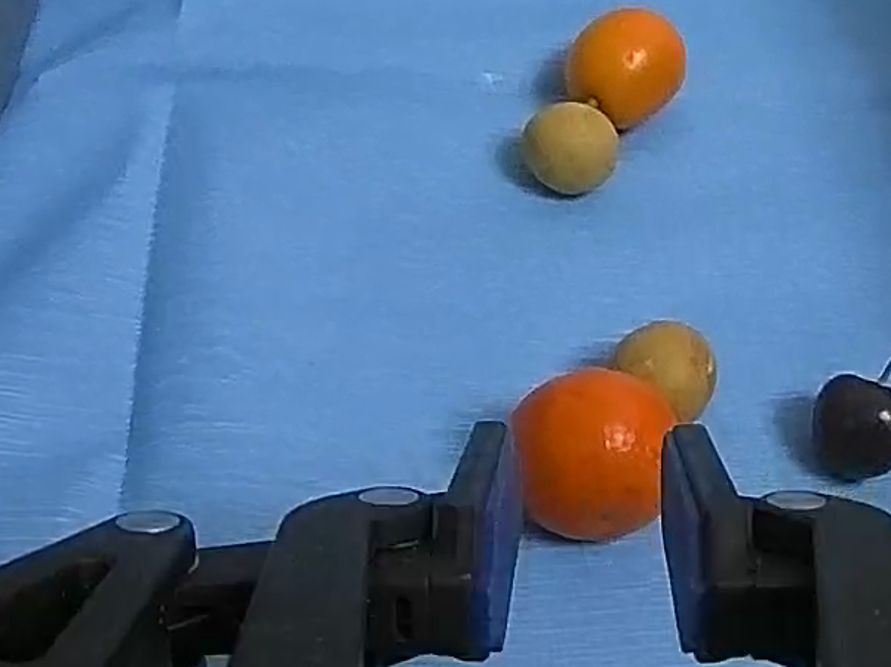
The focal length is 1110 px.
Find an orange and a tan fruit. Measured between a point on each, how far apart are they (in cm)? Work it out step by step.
Orange: at (589, 433), depth ≈ 22.9 cm
Tan fruit: at (670, 359), depth ≈ 26.1 cm
Gap across the image ≈ 2.2 cm
Depth gap = 26.1 - 22.9 = 3.2 cm
Straight-line distance = √(gap across the image² + depth gap²) = √(2.2² + 3.2²) = 3.9 cm
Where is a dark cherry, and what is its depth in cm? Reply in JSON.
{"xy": [868, 426], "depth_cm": 26.2}
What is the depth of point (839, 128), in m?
0.378
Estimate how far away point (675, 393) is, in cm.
25.8
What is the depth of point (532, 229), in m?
0.316
